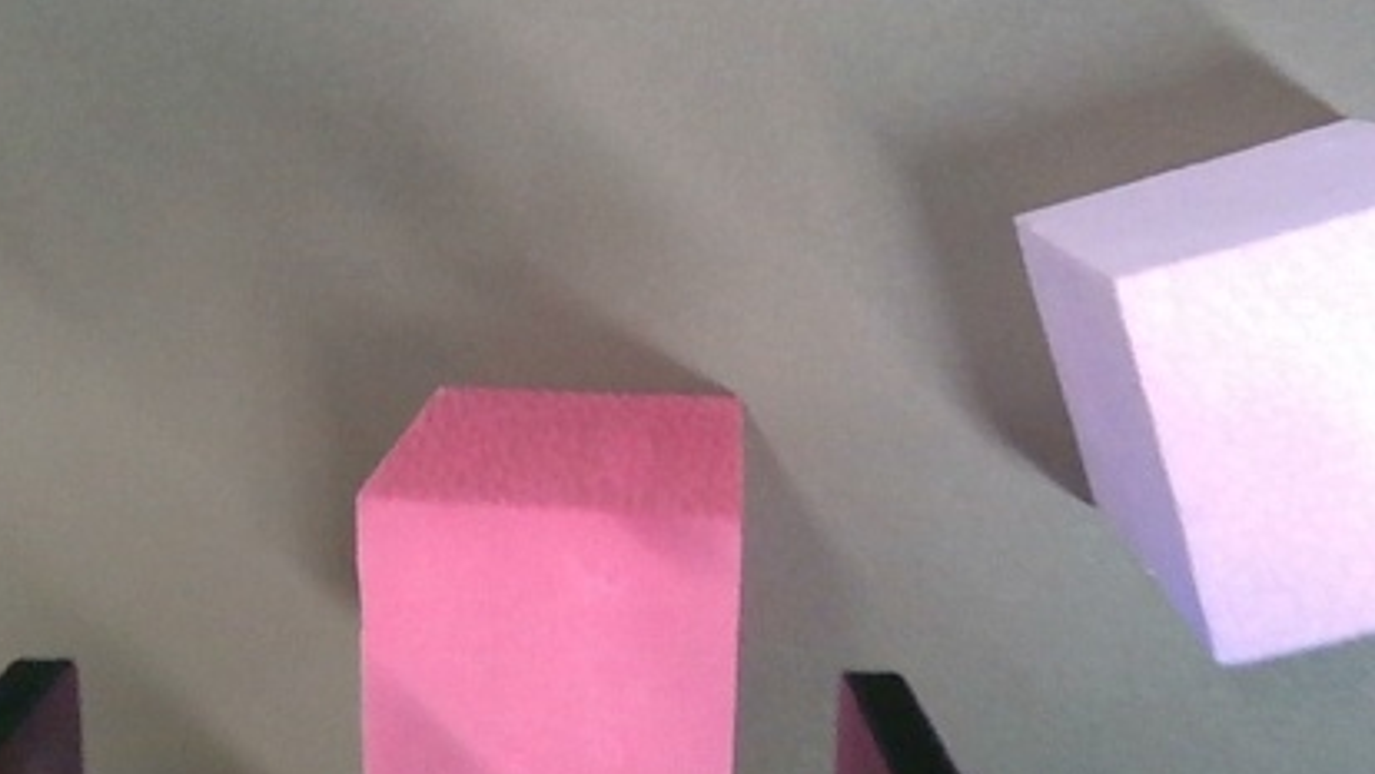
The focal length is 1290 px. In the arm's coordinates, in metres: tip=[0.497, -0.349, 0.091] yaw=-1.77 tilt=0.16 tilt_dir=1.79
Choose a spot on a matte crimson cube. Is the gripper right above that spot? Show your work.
Matte crimson cube: pixel (549, 533)
Where the gripper would land: (510, 612)
Gap right in the picture ≈ 0.007 m
Gap up in the picture ≈ 0.013 m
Picture right, in the arm's axes = (cos(yaw), sin(yaw)) = (cos(-1.77), sin(-1.77)) = (-0.198, -0.980)
Picture up, in the arm's axes = (-sin(yaw), cos(yaw)) = (0.980, -0.198)
Move = gap right × picture right + gap up × picture up = 0.007 × (-0.198, -0.980) + 0.013 × (0.980, -0.198) = (0.011, -0.009) m
Goal = tip + move = (0.497, -0.349) + (0.011, -0.009) = (0.508, -0.358) m
Length of the move = √(0.011² + (-0.009)²) = 0.014 m
Lined up (within 0.02 m)? 0.014 < 0.02, so yes
